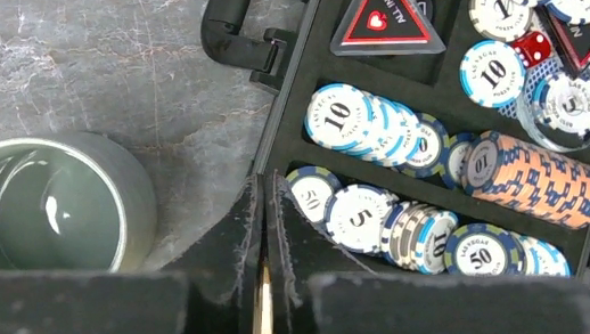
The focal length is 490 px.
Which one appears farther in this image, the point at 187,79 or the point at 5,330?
the point at 187,79

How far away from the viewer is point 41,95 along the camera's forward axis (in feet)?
0.99

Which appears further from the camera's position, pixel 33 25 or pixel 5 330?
pixel 33 25

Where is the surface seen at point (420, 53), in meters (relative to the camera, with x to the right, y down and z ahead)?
(0.075, -0.068, 0.293)

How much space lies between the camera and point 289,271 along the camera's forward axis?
0.08 metres

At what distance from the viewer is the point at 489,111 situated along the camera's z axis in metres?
0.29

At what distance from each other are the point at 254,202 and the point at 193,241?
212 millimetres

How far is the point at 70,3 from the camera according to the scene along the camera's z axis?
0.30 m

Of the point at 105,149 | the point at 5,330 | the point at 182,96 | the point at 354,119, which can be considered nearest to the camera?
the point at 5,330

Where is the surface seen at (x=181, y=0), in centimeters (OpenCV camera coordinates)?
(-7.5, -11.0, 31.5)

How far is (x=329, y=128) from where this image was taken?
0.949 ft

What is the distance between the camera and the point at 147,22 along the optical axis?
31.2cm

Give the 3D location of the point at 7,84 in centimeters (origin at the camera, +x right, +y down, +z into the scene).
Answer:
(-18.2, -5.2, 29.8)

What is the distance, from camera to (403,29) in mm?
289

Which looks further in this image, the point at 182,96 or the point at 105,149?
the point at 182,96

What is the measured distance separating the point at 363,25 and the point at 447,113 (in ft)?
0.23

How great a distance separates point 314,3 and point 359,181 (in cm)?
10.7

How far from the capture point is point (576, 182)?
0.28 metres

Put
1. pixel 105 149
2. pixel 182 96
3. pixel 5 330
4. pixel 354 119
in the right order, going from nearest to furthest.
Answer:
pixel 5 330 < pixel 105 149 < pixel 354 119 < pixel 182 96

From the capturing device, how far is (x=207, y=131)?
31.9cm

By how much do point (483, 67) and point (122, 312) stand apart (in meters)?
0.29

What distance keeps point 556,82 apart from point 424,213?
11.4 cm
